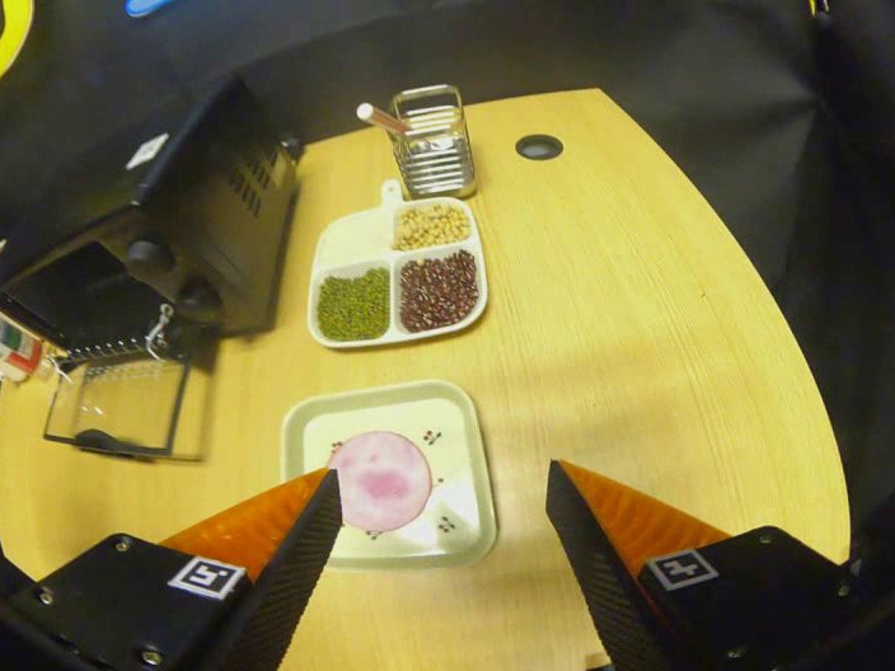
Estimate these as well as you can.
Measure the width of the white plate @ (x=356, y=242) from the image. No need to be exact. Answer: 15 centimetres
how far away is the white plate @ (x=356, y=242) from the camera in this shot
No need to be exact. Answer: 37 centimetres
